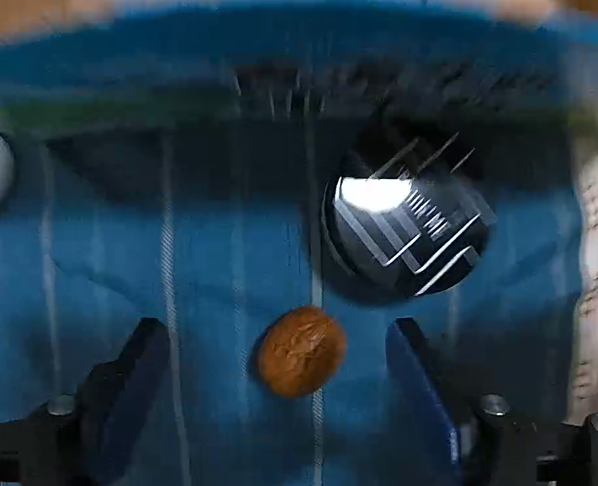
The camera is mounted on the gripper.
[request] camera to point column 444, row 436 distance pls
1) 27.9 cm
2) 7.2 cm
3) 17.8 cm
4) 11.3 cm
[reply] 2
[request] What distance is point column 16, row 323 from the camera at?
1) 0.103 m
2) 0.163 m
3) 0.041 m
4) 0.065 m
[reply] 2
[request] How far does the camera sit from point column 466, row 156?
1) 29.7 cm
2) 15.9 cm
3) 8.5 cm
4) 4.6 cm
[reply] 2
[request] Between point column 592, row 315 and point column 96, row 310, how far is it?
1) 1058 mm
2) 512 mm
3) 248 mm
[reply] 3
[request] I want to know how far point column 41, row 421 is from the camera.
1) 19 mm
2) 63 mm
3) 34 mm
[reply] 2
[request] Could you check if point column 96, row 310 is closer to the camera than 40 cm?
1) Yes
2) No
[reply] 1
